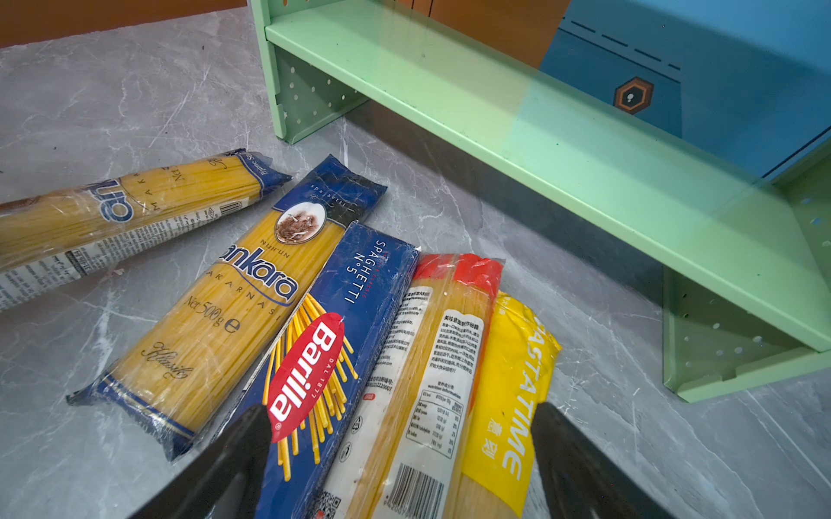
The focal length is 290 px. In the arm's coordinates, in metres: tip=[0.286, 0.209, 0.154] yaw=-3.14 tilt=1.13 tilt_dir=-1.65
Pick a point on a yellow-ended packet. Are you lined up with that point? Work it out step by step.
Yellow-ended packet: at (520, 350)
Going straight down, the gripper lands at: (371, 452)
Gap right in the image ≈ 0.120 m
Gap up in the image ≈ 0.069 m
Image right, in the arm's axes = (cos(yaw), sin(yaw)) = (cos(-3.14), sin(-3.14)) = (-1.000, -0.002)
Image up, in the arm's axes = (-sin(yaw), cos(yaw)) = (0.002, -1.000)
Move = gap right · image right + gap up · image up = 0.120 · (-1.000, -0.002) + 0.069 · (0.002, -1.000) = (-0.120, -0.069) m
Goal = tip + move = (0.286, 0.209) + (-0.120, -0.069) = (0.166, 0.140) m
Distance to move = √((-0.120)² + (-0.069)²) = 0.138 m
Lined up (within 0.02 m)? 0.138 ≥ 0.02, so no
